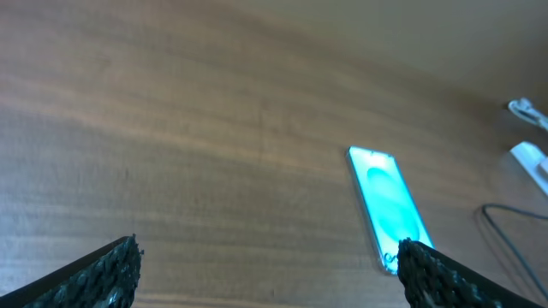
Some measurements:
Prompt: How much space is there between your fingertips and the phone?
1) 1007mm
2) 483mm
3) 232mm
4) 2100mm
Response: 3)

